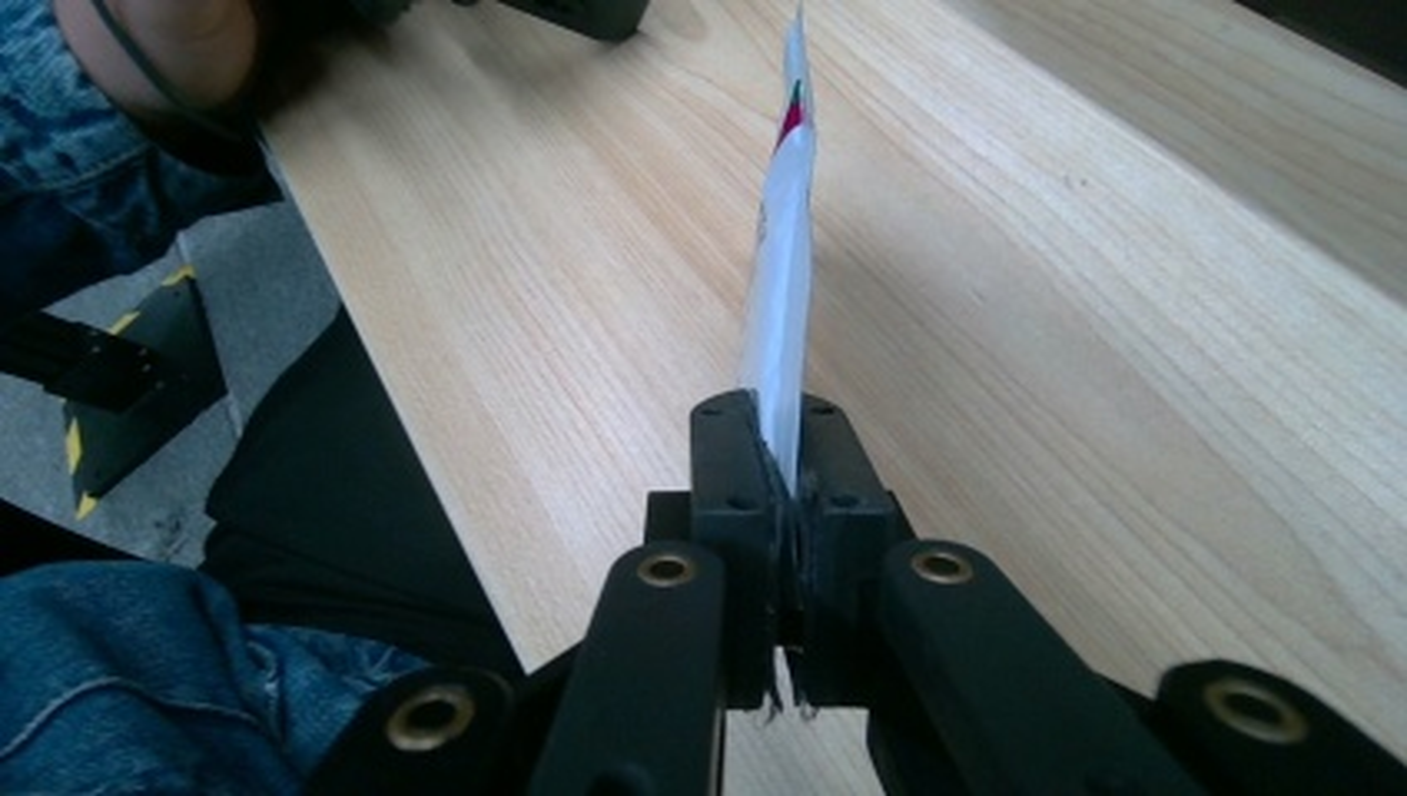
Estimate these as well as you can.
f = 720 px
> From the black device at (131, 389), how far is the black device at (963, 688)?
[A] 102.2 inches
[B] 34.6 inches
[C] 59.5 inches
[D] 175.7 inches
[C]
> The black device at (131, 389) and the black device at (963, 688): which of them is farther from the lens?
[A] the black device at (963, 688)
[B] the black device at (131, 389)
[B]
